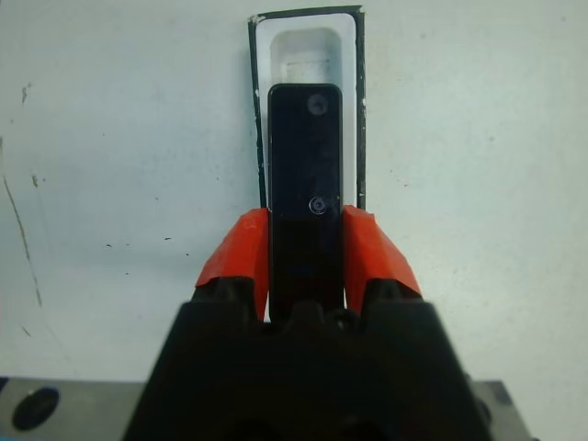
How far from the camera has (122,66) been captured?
148mm

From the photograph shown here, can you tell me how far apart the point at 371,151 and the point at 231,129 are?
0.077m

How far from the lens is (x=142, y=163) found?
0.156 metres

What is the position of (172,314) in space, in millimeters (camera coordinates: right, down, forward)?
(-82, 48, 172)

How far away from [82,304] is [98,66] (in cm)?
14.4

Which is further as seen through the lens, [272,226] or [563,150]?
[563,150]

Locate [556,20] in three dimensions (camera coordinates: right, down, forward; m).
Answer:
(0.125, -0.107, 0.128)

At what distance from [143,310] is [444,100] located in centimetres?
21.1

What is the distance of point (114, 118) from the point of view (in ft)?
0.502

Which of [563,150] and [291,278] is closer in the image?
[291,278]

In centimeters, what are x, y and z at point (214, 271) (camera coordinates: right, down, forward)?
(-2.6, 1.0, 8.0)

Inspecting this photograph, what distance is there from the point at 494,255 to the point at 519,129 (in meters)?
0.067

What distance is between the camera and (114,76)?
0.149 meters

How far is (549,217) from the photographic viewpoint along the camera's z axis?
0.476 ft

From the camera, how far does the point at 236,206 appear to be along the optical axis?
0.514 feet

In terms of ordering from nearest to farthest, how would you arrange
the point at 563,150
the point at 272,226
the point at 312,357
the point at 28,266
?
1. the point at 312,357
2. the point at 272,226
3. the point at 563,150
4. the point at 28,266

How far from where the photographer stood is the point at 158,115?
151mm

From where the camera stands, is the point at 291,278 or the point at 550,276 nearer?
the point at 291,278

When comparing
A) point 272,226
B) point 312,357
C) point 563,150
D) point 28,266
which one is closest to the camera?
point 312,357

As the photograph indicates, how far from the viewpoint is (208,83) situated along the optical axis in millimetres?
146

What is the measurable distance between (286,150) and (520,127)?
0.404 feet

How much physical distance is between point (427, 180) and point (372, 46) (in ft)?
0.242

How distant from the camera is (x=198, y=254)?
16.3 cm
